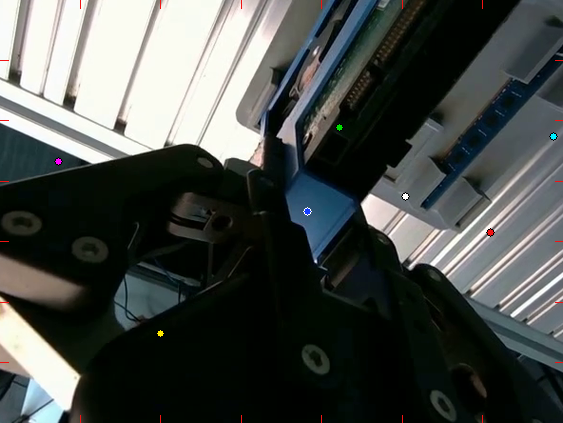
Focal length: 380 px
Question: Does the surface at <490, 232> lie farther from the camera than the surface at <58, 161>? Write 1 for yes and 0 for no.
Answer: 0

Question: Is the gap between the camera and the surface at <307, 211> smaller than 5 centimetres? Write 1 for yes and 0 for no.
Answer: 0

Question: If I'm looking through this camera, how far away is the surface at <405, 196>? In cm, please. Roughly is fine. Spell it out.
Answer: Thirty centimetres

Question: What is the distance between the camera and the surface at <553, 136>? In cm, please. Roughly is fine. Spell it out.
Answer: Twenty-nine centimetres

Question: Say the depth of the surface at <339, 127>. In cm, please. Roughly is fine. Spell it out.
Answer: Eleven centimetres

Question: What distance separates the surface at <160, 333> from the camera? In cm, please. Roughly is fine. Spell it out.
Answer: Six centimetres

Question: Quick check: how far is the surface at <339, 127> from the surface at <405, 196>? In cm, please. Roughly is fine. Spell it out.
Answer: Twenty centimetres

